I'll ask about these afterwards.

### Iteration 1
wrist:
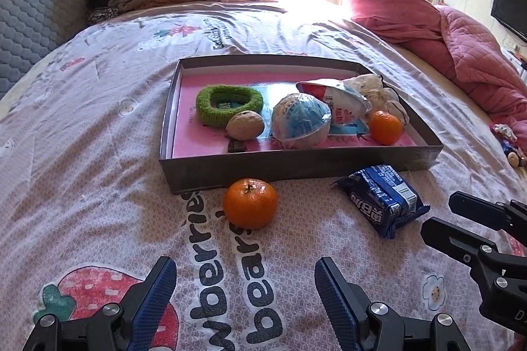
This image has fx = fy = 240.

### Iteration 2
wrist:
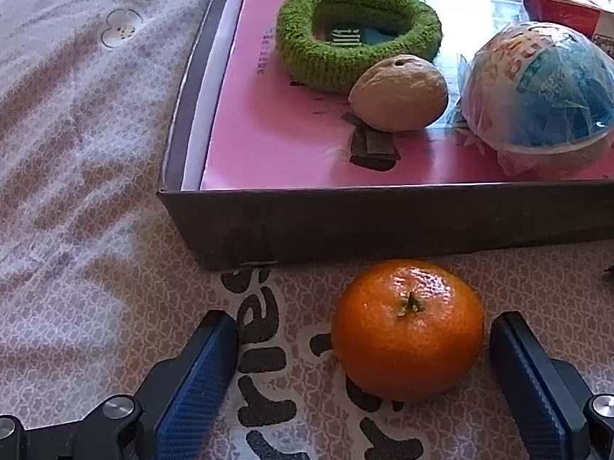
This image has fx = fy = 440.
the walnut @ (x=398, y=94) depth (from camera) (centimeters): 15
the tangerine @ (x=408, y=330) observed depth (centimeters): 10
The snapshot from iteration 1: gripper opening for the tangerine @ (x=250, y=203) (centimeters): 4
